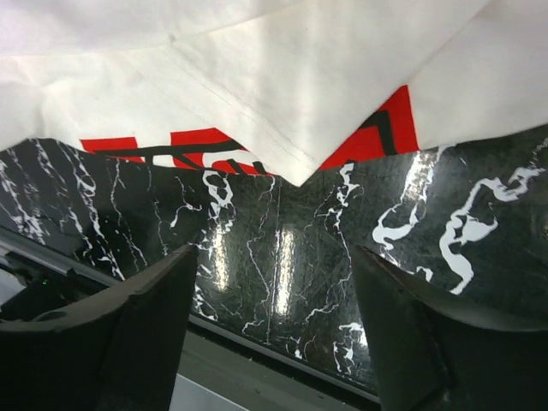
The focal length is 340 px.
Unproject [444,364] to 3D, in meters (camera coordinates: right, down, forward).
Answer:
(0.035, 0.032, 0.069)

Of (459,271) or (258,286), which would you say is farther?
(258,286)

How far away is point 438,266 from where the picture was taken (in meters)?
0.212

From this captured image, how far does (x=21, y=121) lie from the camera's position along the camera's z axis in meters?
0.282

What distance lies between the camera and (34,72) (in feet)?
0.743

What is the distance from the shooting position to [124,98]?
21.3 centimetres

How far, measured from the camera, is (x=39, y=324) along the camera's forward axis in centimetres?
6.5

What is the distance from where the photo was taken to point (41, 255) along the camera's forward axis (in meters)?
0.471

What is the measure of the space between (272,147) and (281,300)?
0.150 m

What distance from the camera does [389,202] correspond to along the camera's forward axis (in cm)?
20.3

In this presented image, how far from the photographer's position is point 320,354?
0.315 meters

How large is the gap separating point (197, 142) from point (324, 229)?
0.342 ft

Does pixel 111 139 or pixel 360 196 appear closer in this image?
pixel 360 196

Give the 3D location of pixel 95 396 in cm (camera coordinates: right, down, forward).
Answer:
(-3.8, 3.9, 6.9)

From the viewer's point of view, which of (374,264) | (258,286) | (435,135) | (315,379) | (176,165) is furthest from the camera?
(315,379)

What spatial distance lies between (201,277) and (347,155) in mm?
206

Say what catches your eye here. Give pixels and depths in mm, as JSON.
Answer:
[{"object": "shirt", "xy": [295, 175], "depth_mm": 205}]

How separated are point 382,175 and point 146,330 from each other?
0.497 feet
